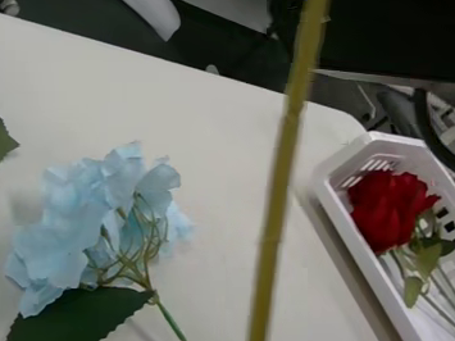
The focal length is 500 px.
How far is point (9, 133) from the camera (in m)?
0.411
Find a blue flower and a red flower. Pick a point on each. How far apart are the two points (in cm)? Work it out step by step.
Blue flower: at (89, 223), depth ~ 31.7 cm
Red flower: at (383, 209), depth ~ 63.1 cm
Difference across the image ~ 30.1 cm
Depth difference = 63.1 - 31.7 = 31.4 cm
Distance = sqrt(difference across the image**2 + depth difference**2) = sqrt(30.1**2 + 31.4**2) = 43.5 cm
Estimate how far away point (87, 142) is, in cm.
46.7
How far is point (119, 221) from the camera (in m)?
0.342
